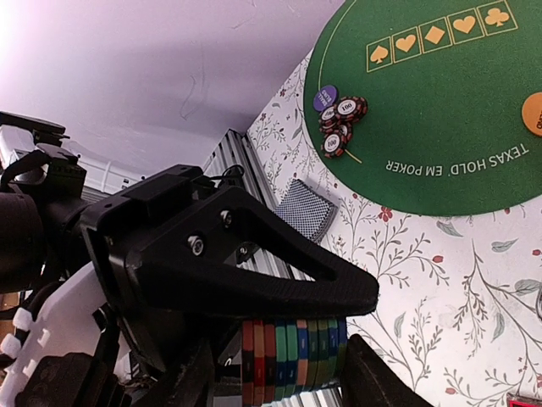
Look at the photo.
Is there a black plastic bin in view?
no
Locate the green poker mat with one point. It may not be in the frame, in which case answer not visible.
(440, 110)
What depth does the camera see the surface at (378, 158) at?
332 millimeters
